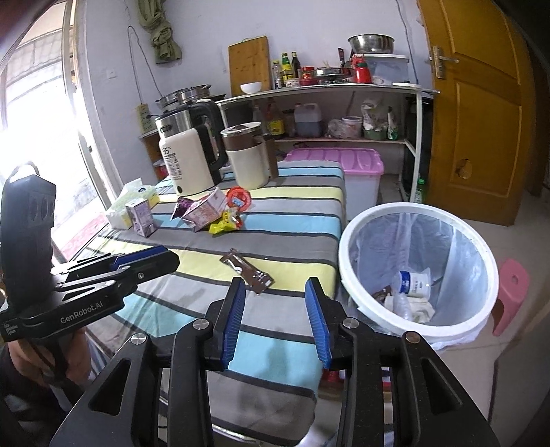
Question: Is the striped table @ (197,268) further away from the camera than the pink carton @ (203,211)? Return a boolean.
Answer: false

Question: Please estimate how far the white trash bin @ (344,248) lies from the yellow packet @ (225,224).
Answer: about 0.183 meters

Question: What's the distance to the small white cup @ (414,282) from the camera position?
Answer: about 0.303 meters

Question: The flat brown wrapper @ (246,271) and the small white cup @ (414,282): distance?
Answer: about 0.286 meters

Question: What's the depth of the purple wrapper @ (182,207) in this frame?
Answer: about 0.374 meters

Question: Quick one: depth of the flat brown wrapper @ (246,271)?
Answer: about 0.258 meters

Question: Which one's nearer, the white trash bin @ (344,248) or the small purple carton @ (141,218)?
Answer: the white trash bin

